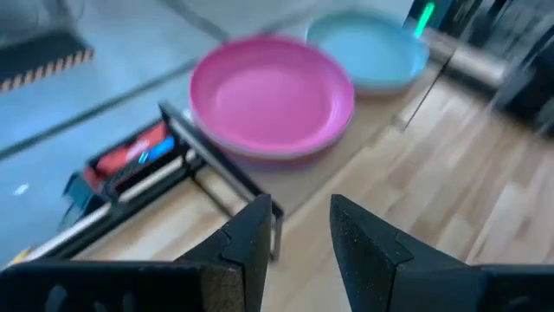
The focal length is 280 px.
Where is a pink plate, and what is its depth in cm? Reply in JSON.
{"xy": [272, 90], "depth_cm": 35.9}
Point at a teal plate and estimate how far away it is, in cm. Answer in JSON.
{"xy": [376, 48], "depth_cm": 44.9}
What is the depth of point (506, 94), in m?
0.623
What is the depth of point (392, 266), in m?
0.061
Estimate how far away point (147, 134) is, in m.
0.927
